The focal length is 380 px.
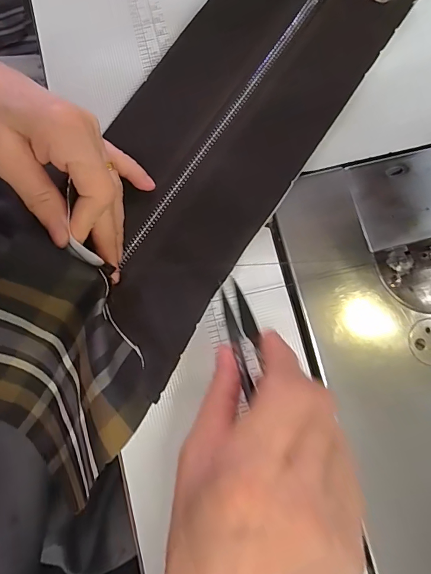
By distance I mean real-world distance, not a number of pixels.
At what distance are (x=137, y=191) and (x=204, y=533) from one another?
165 millimetres

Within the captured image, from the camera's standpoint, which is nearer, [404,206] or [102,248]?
[102,248]

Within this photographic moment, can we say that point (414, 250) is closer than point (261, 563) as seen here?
No

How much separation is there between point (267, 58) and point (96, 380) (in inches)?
8.84

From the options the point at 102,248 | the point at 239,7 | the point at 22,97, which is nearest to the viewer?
the point at 22,97

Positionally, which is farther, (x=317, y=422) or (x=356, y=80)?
(x=356, y=80)

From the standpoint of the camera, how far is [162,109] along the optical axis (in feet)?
0.756

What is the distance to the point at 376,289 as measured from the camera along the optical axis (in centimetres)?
26.3

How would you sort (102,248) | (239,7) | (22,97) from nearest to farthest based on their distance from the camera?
(22,97), (102,248), (239,7)

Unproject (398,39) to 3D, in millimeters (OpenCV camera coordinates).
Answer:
(125, -176, 254)

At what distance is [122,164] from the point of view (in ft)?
0.703

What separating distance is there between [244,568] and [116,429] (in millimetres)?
68

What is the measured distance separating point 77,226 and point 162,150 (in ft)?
0.275

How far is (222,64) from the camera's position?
23.5 centimetres

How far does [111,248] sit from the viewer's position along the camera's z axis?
0.206m

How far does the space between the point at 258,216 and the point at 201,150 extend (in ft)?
0.185

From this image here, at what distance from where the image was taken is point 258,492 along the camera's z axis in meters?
0.164

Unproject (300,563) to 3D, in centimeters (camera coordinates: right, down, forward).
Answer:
(2.6, 9.2, 17.2)

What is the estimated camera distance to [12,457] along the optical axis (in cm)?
26.1

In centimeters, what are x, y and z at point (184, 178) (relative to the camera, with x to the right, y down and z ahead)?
(-2.1, -7.4, 23.6)

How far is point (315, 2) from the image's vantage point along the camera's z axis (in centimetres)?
24.0

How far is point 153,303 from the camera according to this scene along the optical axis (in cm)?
22.8

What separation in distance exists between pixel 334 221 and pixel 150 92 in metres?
0.146
